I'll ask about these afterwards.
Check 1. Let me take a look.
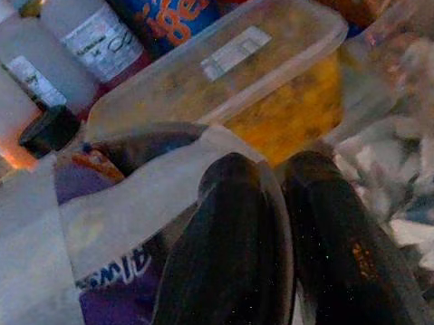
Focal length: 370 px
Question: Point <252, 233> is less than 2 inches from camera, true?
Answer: nope

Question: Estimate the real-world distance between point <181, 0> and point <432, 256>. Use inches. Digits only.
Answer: 9.4

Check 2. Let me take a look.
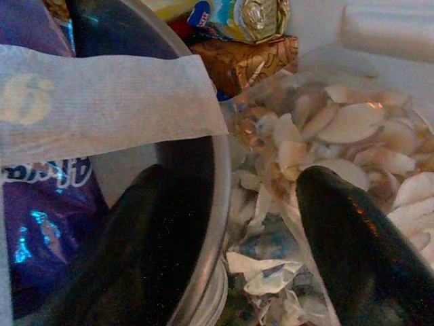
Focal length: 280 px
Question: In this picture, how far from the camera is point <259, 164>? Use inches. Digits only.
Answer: 6.0

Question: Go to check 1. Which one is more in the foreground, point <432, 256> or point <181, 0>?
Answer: point <432, 256>

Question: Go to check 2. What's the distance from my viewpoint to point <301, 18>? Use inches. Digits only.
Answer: 7.7

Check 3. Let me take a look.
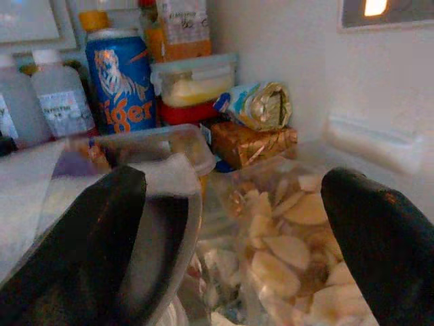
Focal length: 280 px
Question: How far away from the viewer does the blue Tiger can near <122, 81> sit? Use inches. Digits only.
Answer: 11.2

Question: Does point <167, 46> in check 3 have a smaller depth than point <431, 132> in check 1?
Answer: nope

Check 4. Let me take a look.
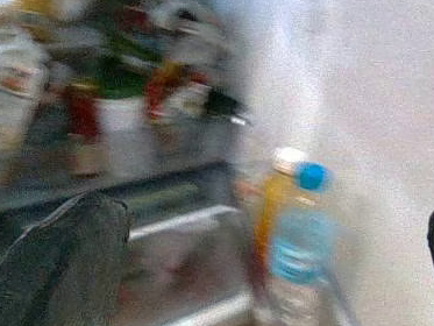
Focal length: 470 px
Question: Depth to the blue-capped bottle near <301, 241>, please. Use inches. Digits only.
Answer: 17.9

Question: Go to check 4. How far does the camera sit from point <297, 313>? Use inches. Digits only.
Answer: 18.9

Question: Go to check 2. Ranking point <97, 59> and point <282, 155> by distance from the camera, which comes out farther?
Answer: point <282, 155>

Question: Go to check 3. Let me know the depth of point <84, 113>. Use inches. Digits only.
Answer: 11.4

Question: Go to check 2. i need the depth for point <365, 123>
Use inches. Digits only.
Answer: 5.2

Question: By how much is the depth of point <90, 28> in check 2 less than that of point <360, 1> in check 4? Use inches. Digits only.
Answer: 16.6

